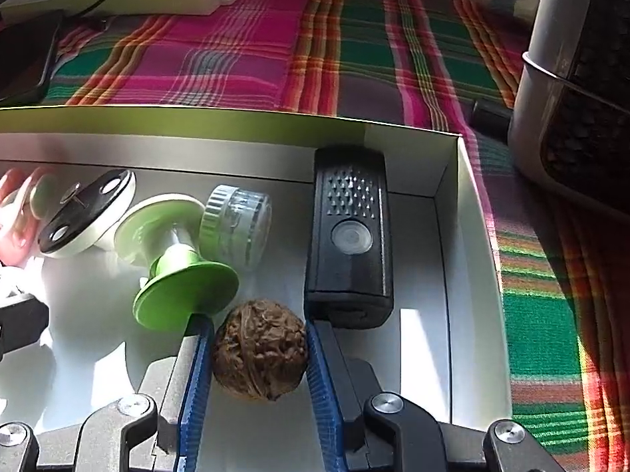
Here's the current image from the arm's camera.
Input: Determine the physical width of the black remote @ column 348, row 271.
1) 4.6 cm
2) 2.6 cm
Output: 2)
